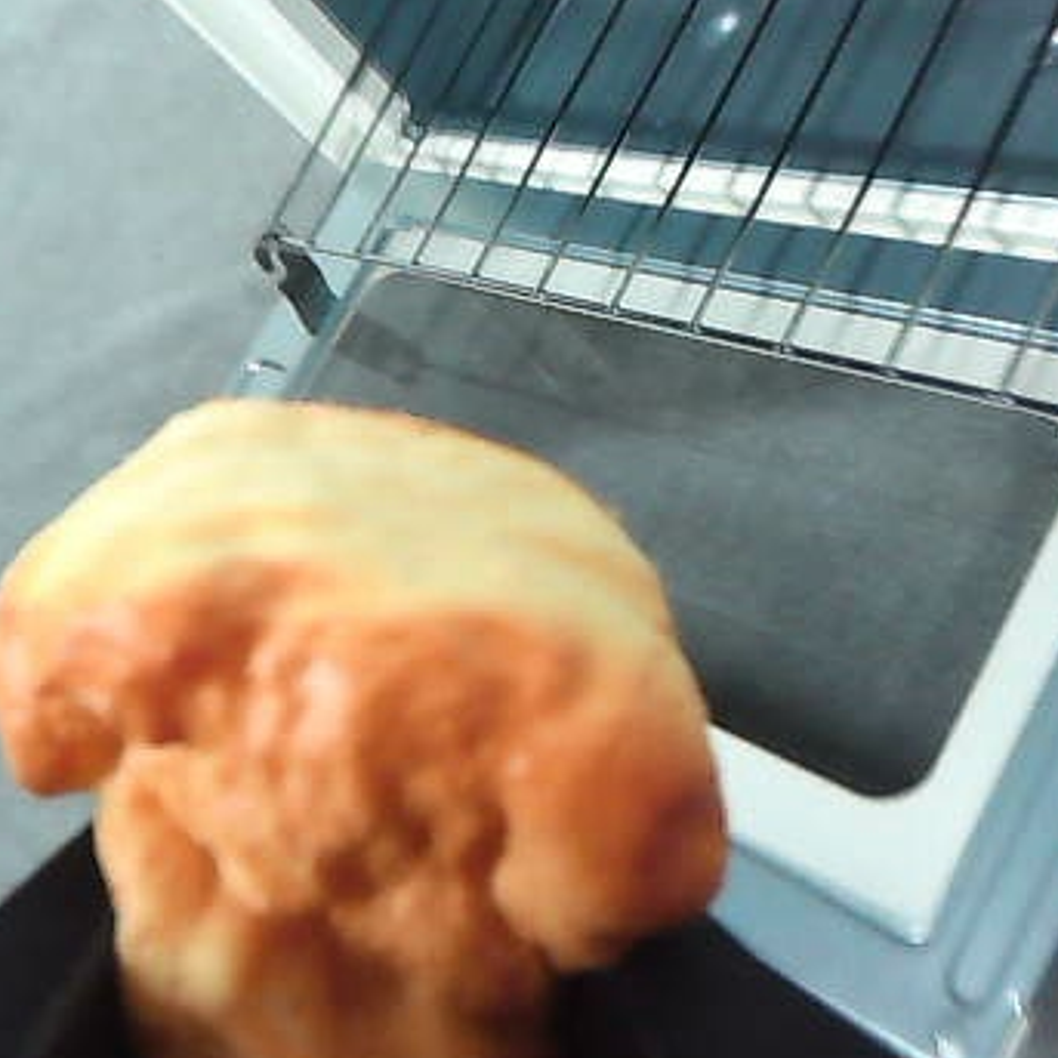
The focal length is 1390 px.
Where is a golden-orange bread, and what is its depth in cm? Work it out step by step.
Location: (356, 664)
Opposite edges: (118, 913), (684, 660)
Size in pixels = √((684 - 118)² + (913 - 660)²) = 620 px
Physical size ≈ 3.8 cm
Distance = focal length · physical size / size in pixels = 1390 · 3.8 / 620 = 8.5 cm
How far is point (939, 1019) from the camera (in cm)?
25.0
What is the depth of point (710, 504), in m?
0.374
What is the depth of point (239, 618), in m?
0.082
